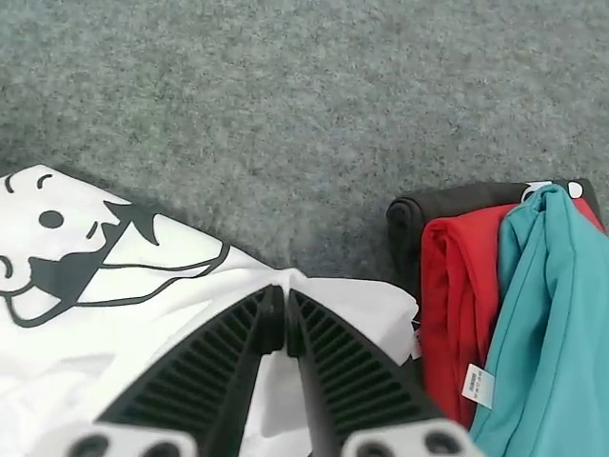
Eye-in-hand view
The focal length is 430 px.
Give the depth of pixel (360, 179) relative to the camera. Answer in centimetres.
27.2 cm

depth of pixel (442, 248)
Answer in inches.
8.2 in

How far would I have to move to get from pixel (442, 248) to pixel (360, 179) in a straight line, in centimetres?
8.3 cm

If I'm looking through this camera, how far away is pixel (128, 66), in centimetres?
26.6 cm

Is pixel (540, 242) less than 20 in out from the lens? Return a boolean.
True

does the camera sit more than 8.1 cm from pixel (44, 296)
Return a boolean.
True

